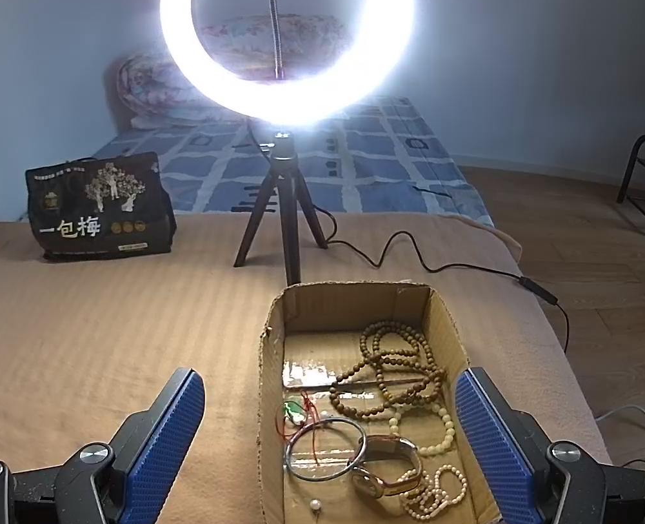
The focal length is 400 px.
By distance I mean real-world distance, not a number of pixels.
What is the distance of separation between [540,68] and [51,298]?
190.3 cm

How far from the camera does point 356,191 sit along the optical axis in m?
0.761

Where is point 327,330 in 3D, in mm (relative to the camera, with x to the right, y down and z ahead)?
(5, 75, 435)

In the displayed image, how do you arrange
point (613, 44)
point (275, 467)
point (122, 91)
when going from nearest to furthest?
point (275, 467), point (122, 91), point (613, 44)

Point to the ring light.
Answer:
(287, 13)

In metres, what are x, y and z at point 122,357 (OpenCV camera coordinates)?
(-0.226, 0.107, 0.400)

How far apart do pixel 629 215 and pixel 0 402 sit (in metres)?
2.104

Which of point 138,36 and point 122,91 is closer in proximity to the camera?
point 122,91

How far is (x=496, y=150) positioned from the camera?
168.8cm

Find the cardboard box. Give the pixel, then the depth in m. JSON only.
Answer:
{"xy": [274, 490], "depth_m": 0.258}

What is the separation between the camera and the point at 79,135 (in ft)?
3.065

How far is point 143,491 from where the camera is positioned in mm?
71

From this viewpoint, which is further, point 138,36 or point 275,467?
point 138,36

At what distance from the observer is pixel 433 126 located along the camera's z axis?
165.4cm

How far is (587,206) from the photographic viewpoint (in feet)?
4.781

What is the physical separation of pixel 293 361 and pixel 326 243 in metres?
0.234

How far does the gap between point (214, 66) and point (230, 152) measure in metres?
0.576

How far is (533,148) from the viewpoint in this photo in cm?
165.9

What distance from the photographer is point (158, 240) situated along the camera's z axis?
555mm
